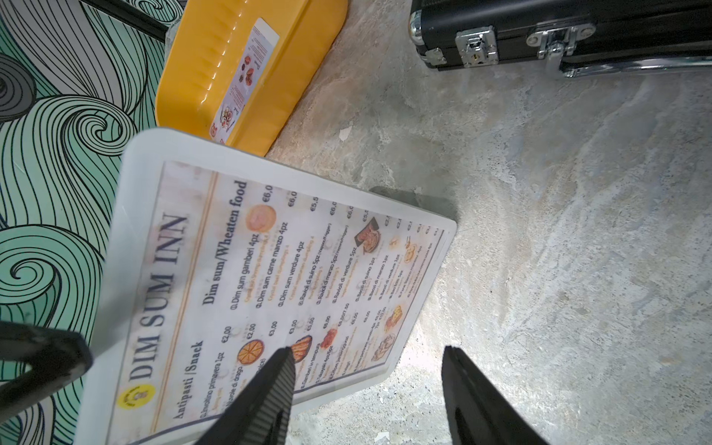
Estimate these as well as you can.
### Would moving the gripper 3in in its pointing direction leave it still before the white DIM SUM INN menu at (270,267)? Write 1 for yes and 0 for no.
0

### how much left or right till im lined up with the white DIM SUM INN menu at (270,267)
Left by 52mm

